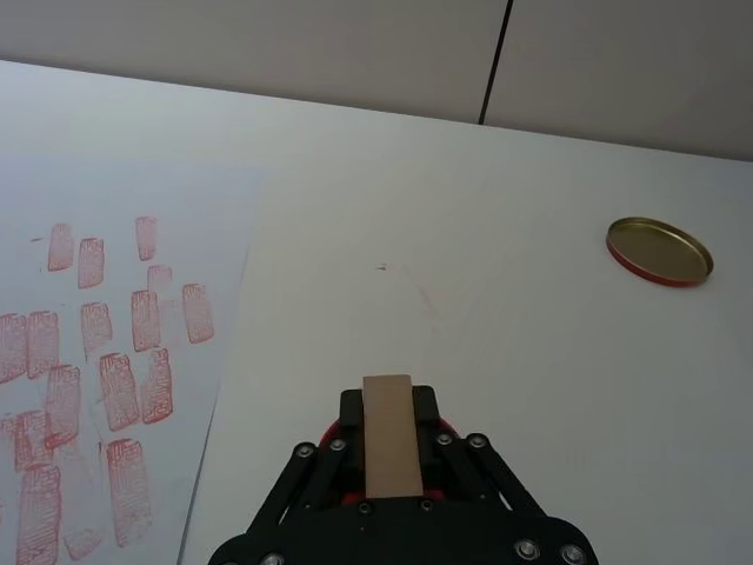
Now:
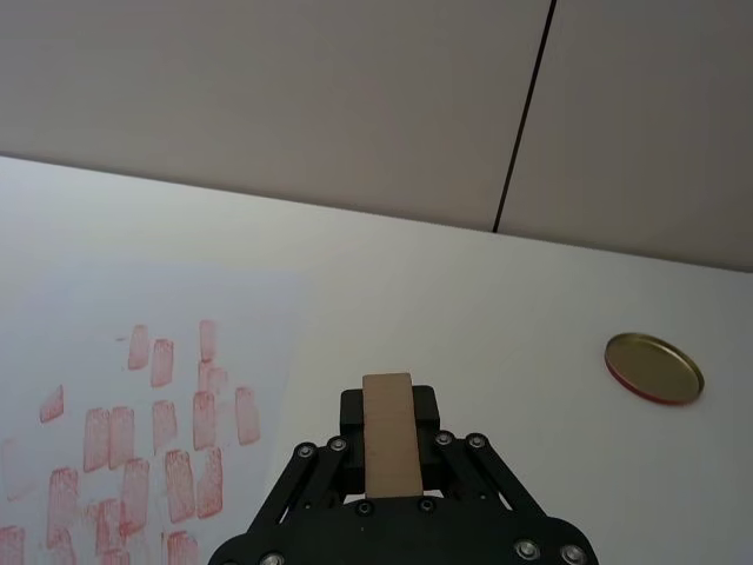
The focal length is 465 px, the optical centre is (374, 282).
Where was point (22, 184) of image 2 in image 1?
out of view
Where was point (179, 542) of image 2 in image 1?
[121, 450]
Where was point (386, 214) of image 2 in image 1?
[355, 106]
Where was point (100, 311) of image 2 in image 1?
[14, 209]
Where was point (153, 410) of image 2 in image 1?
[83, 312]
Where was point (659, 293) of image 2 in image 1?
[658, 179]
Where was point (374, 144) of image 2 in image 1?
[338, 14]
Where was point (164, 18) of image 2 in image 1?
out of view
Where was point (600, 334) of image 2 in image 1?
[600, 221]
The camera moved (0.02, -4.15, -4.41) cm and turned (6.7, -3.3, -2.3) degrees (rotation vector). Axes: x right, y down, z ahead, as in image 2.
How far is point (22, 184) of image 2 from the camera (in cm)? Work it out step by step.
In image 1: out of view, so can't triangulate
Estimated depth ~ 47.3 cm
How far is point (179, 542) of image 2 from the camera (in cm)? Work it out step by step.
In image 1: (121, 450)
Lens distortion: small
With the camera's turn undone = (121, 450) rotated by (-6.7, 3.3, 2.3) degrees = (136, 498)
Disparity in y = 498 - 542 = -44 px
Pixels from centre = 498 - 282 = 216 px
Depth = (focal length * move down - pixels from centre * move ahead) / disparity = (465 * (-4.15) - 216 * (-4.41)) / (-44) = (-1929.75 - (-952.56)) / (-44) = -977.19 / (-44) = 22.2 cm
